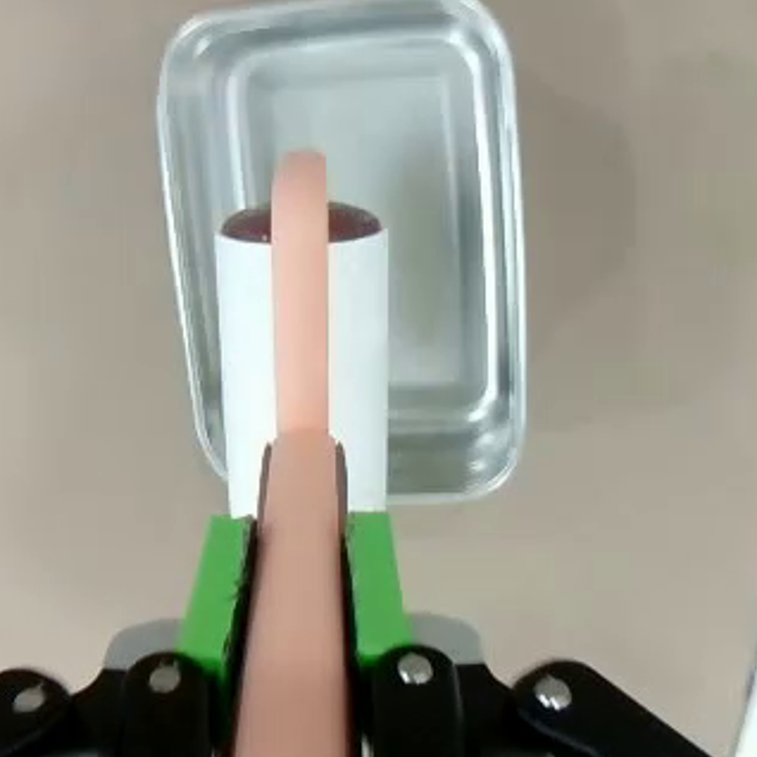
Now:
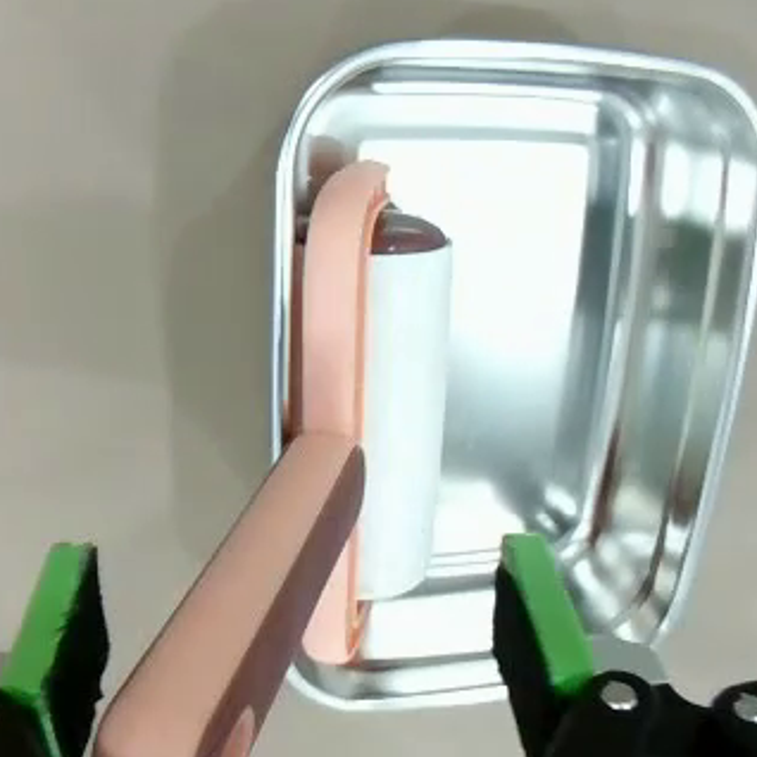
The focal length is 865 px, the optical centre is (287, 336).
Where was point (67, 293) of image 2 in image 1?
[106, 211]
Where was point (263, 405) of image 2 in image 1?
hidden
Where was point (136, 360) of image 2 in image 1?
[149, 254]
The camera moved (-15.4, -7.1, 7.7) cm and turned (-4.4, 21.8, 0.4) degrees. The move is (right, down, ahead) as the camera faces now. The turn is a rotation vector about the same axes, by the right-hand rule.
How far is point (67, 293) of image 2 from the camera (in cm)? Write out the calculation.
Match in image 1: (106, 211)
Lens distortion: small
Without the rotation = (106, 211) rotated by (4.4, -21.8, -0.4) degrees = (-296, 116)
Disparity in x = -296 - 67 = -363 px
Pixels from centre = -296 - 287 = -583 px
Depth = (focal length * move right - pixels from centre * move ahead) / disparity = (865 * (-15.4) - (-583) * 7.7) / (-363) = (-13321 - (-4489.1)) / (-363) = -8831.9 / (-363) = 24.3 cm
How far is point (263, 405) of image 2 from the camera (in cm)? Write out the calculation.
Match in image 1: hidden, so can't triangulate
Depth ≈ 26.1 cm
